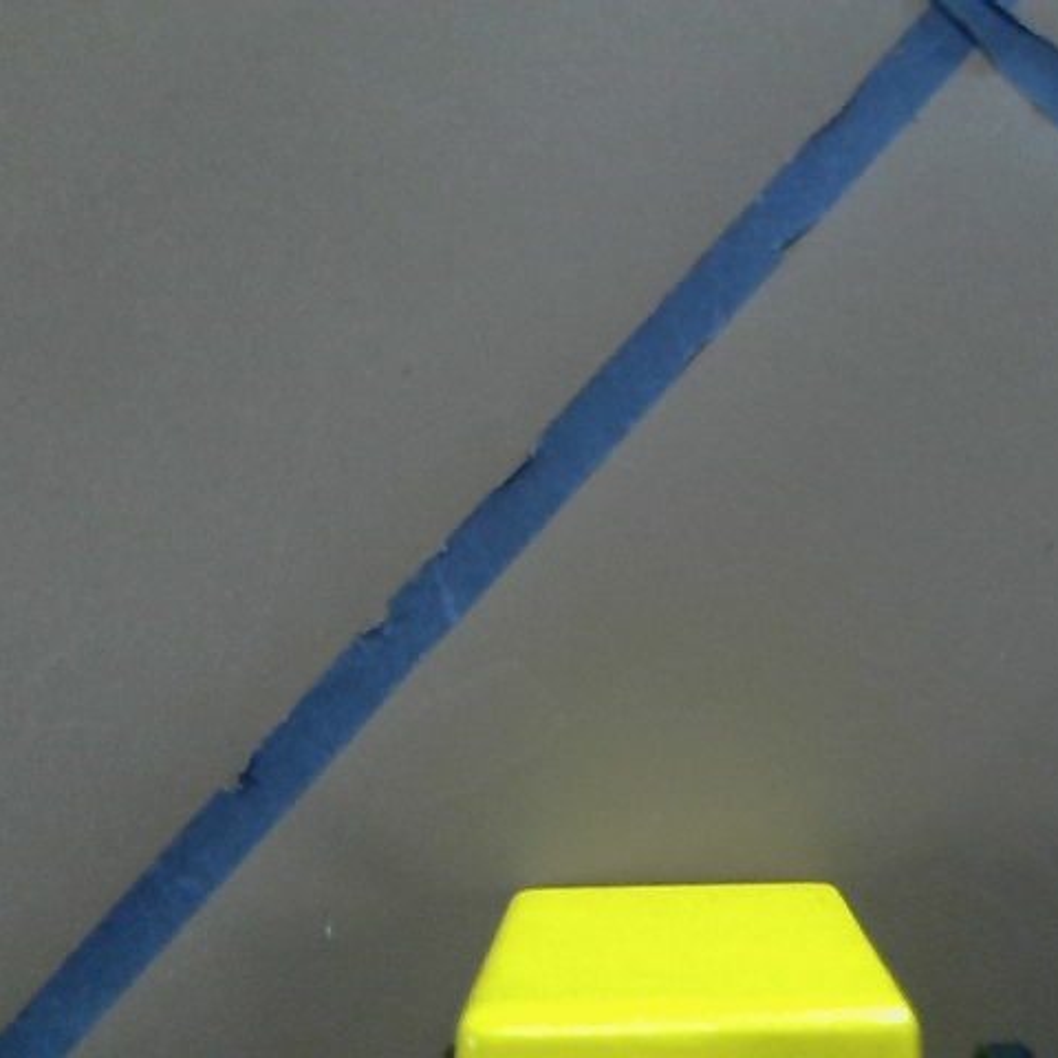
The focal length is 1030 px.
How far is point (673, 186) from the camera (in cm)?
16.0
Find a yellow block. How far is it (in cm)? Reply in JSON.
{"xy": [688, 970], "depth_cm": 12.4}
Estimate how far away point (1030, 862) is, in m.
0.160
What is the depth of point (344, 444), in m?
0.157
